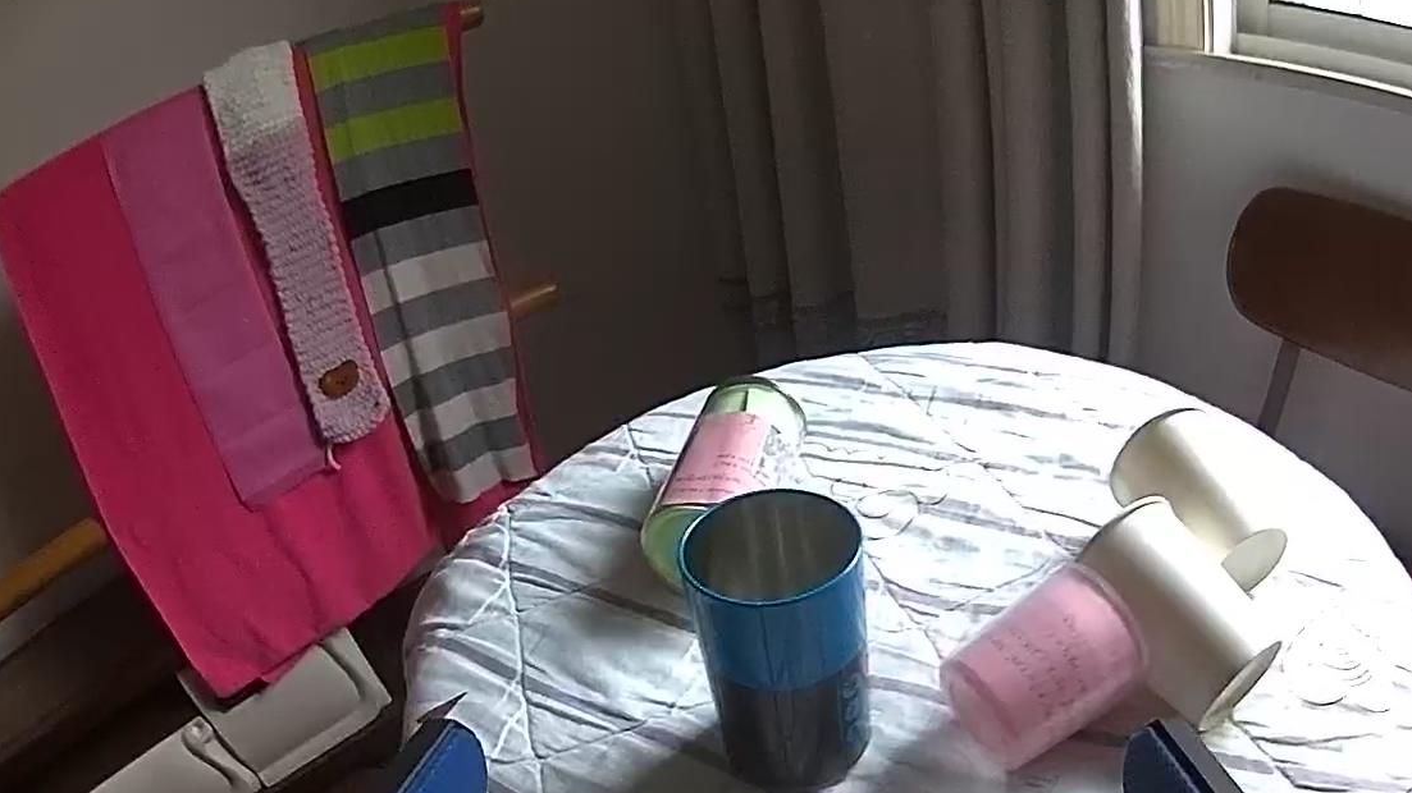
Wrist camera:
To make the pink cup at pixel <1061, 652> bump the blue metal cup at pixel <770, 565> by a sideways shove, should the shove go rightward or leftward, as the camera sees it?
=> Leftward.
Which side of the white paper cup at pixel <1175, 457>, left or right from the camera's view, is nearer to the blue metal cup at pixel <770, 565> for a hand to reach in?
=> Left.
